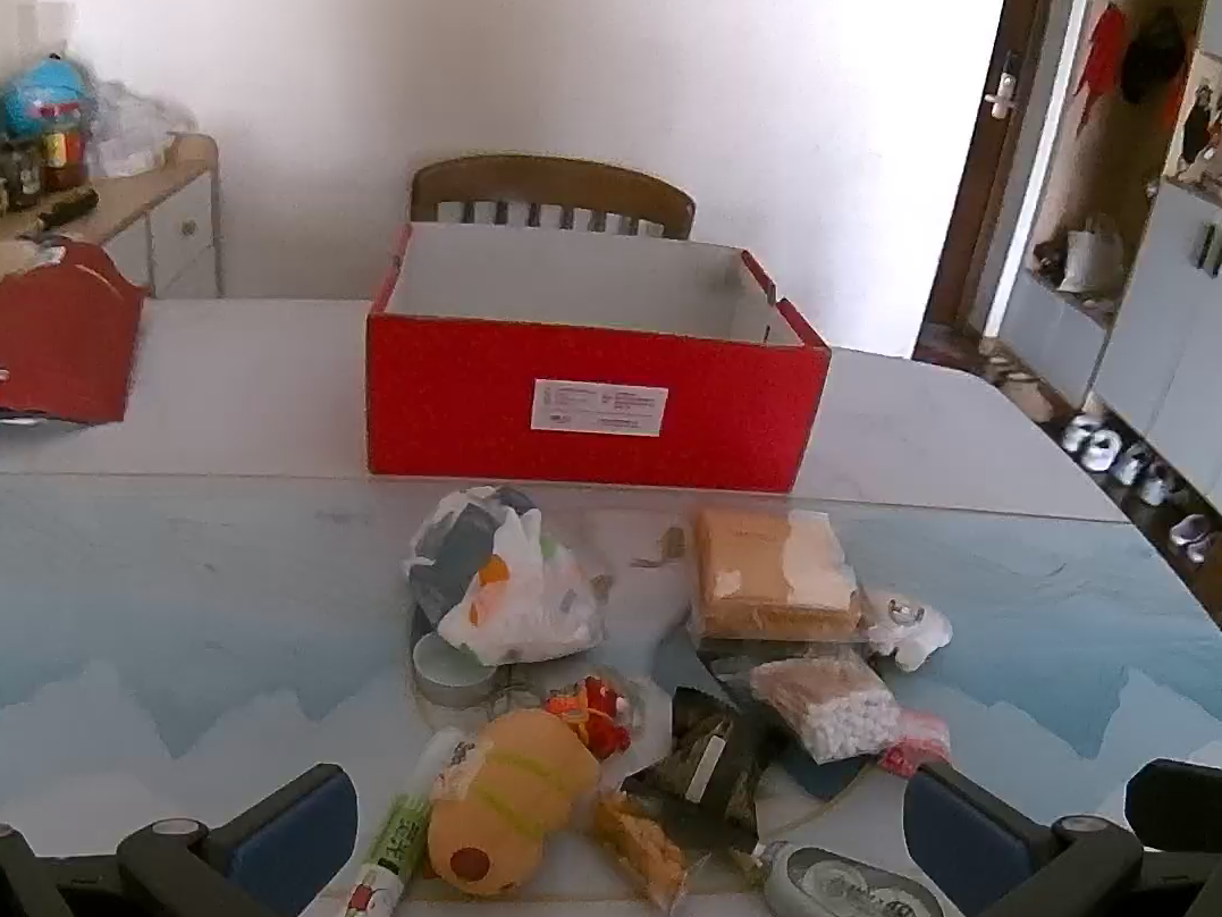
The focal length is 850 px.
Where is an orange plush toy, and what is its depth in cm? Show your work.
Location: (506, 807)
Edge pixels: (457, 766), (550, 838)
Size in the image = sqrt((550 - 457)^2 + (838 - 766)^2) = 118 px
Real size ≈ 4.3 cm
Distance from the camera = focal length * real size / size in the image = 850 * 4.3 / 118 = 31.0 cm
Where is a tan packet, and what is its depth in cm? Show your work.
Location: (773, 573)
Edge pixels: (695, 572), (853, 580)
Size in the image = sqrt((853 - 695)^2 + (580 - 572)^2) = 158 px
Real size ≈ 8.8 cm
Distance from the camera = focal length * real size / size in the image = 850 * 8.8 / 158 = 47.3 cm
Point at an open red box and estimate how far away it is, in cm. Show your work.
Location: (591, 397)
Edge pixels: (366, 345), (826, 372)
Size in the image = sqrt((826 - 366)^2 + (372 - 345)^2) = 461 px
Real size ≈ 27.6 cm
Distance from the camera = focal length * real size / size in the image = 850 * 27.6 / 461 = 50.9 cm
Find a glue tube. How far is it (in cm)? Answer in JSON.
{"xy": [381, 869], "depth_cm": 28.5}
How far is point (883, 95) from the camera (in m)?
1.232
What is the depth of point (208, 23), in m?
1.014
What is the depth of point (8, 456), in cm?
47.9
